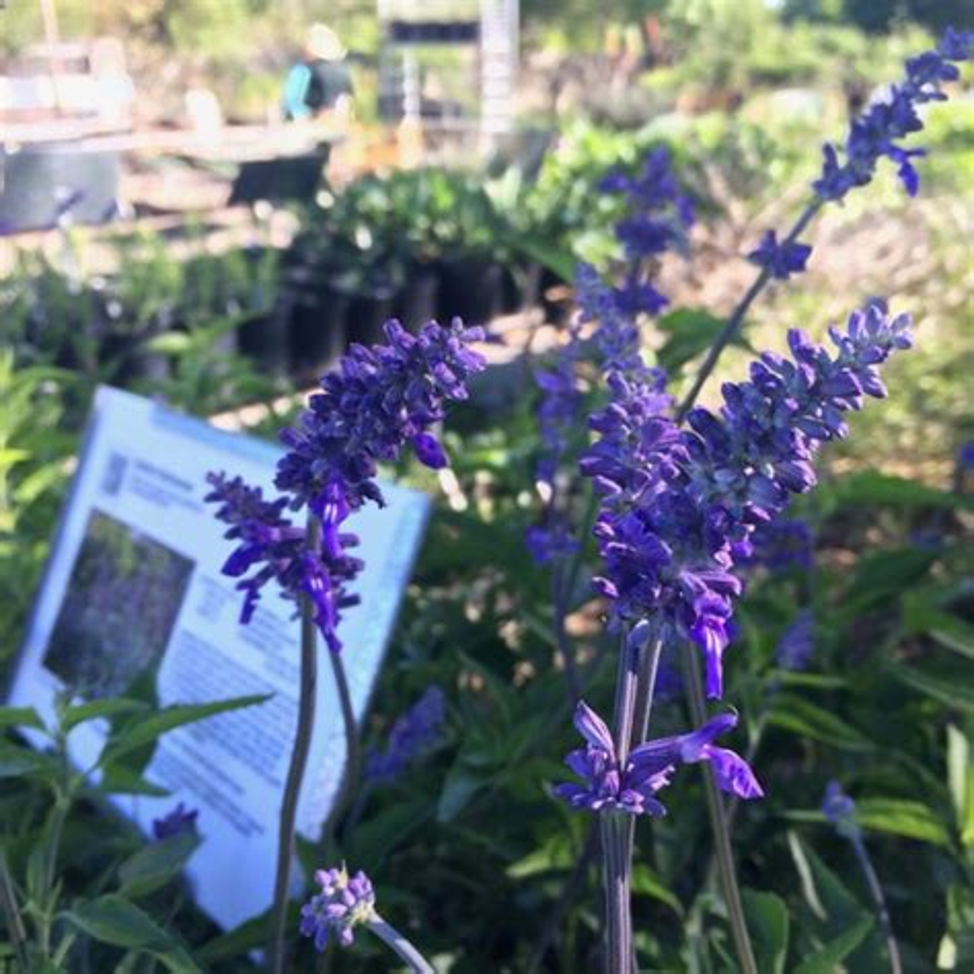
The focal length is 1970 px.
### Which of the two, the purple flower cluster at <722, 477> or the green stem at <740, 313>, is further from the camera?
The green stem.

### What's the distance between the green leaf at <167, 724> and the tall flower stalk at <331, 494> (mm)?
189 millimetres.

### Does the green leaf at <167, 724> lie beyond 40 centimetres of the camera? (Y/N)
Y.

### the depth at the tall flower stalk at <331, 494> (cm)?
58.6 centimetres.

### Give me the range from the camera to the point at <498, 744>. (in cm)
85.6 centimetres.

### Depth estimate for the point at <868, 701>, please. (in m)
1.022 metres.

